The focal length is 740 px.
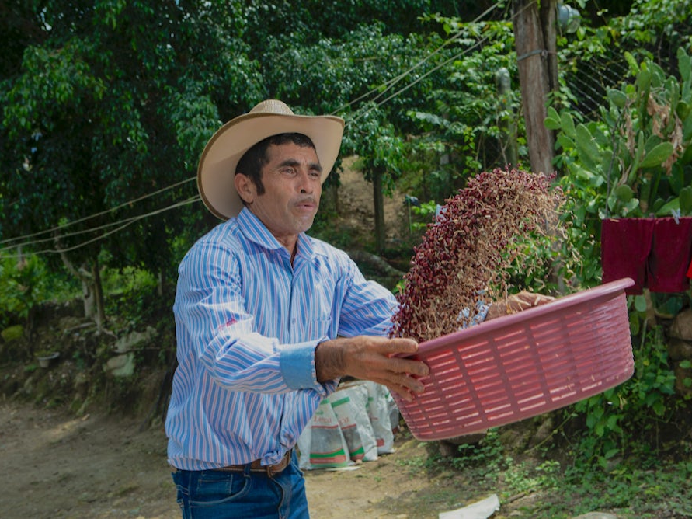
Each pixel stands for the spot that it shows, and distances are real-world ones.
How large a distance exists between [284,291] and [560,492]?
10.9ft

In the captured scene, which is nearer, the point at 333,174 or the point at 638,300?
the point at 638,300

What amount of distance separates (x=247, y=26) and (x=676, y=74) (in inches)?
178

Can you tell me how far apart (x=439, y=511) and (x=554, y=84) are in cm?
309

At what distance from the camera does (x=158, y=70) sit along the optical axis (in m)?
7.42

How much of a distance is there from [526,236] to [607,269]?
231 centimetres

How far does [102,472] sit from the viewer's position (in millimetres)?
7402

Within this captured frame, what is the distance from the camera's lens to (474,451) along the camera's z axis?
577 centimetres

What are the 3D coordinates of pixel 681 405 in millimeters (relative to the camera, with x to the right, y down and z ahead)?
(2126, 928, 4663)

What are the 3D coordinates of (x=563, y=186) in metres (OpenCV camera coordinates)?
(1.31, -0.44, 4.44)

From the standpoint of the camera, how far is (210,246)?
6.08 ft

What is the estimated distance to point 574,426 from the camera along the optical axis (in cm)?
523

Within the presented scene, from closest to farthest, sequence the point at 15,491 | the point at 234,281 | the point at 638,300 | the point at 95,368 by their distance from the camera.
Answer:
the point at 234,281 → the point at 638,300 → the point at 15,491 → the point at 95,368

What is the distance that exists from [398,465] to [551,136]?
9.76ft

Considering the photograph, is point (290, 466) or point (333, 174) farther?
point (333, 174)

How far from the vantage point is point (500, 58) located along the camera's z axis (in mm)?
7299

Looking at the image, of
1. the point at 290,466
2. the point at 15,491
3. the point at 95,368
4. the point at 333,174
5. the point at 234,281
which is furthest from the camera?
the point at 95,368

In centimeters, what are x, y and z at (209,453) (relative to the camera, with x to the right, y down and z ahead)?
(-35, 50, 193)

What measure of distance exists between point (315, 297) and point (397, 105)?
21.6 ft

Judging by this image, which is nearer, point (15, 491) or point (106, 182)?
point (15, 491)

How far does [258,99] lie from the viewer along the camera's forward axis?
749 centimetres

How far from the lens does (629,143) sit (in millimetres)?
4176

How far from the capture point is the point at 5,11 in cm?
792
